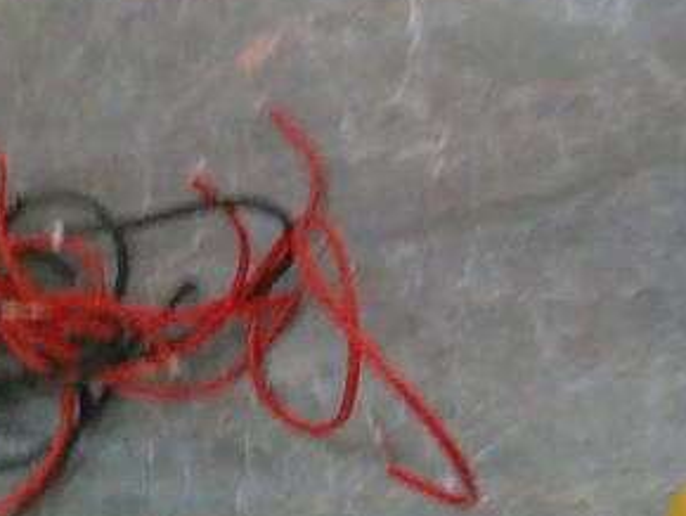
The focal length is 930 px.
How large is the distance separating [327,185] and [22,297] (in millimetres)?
114

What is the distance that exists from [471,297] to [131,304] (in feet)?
0.380

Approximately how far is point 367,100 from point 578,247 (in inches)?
3.51

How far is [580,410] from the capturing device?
0.836ft

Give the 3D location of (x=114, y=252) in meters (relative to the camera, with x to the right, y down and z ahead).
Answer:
(-0.081, -0.002, 0.327)

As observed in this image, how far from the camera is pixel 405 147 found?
302 millimetres

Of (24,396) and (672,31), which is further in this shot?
(24,396)

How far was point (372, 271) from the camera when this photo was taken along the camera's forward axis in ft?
0.952

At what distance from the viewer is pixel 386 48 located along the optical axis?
0.318 metres

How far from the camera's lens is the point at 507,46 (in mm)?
302

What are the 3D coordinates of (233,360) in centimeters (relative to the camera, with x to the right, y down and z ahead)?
(-3.5, 3.2, 29.6)

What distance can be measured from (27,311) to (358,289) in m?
0.113

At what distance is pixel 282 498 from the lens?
0.275 m

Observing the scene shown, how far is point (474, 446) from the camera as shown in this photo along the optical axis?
0.261m

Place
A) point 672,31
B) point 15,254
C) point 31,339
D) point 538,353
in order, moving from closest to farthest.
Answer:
point 538,353, point 672,31, point 31,339, point 15,254

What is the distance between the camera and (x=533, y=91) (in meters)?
0.293

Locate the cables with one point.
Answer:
(29, 311)

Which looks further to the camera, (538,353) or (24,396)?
(24,396)
